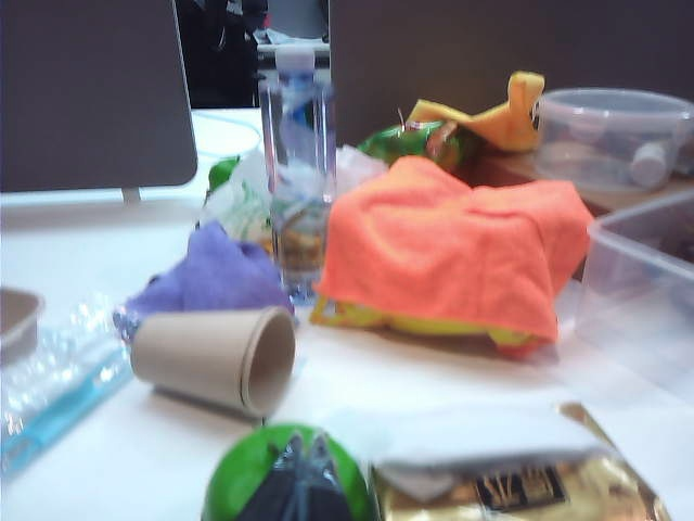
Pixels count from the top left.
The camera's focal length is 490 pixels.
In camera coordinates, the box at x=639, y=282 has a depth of 35.1 centimetres.
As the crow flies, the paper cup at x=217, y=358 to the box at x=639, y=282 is 29.3 centimetres.
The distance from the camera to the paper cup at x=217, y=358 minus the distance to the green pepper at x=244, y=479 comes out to 8.4 centimetres.
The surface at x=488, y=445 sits 22.0 centimetres from the camera.
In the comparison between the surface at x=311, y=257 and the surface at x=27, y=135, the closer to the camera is the surface at x=311, y=257.
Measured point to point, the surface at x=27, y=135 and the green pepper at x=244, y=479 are 57.2 centimetres apart.
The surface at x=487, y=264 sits 36.0 centimetres from the camera.
